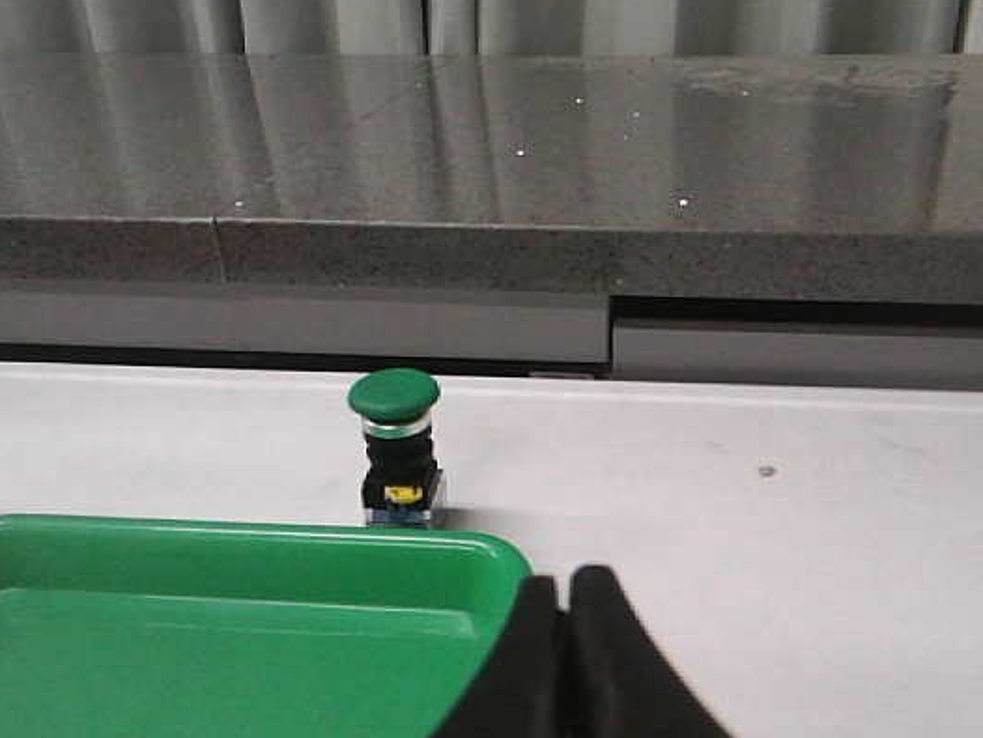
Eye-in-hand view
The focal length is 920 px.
Does aligning the hand with the green button involve moving right?
a: No
b: Yes
Answer:
a
Forward gap along the tool axis between gripper tips and the green button?
a: 43.4 cm
b: 26.2 cm
Answer:
b
Along the direction of approach, how far does the green tray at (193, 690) lie ahead of the tips?
a: 9.0 cm
b: 18.1 cm
c: 36.5 cm
Answer:
b
Camera view: the green tray left or right of the gripper?
a: right
b: left
Answer:
b
From the hand camera, give the green tray's vertical offset from the gripper centerline.
a: up: 15.2 cm
b: down: 15.2 cm
Answer:
b
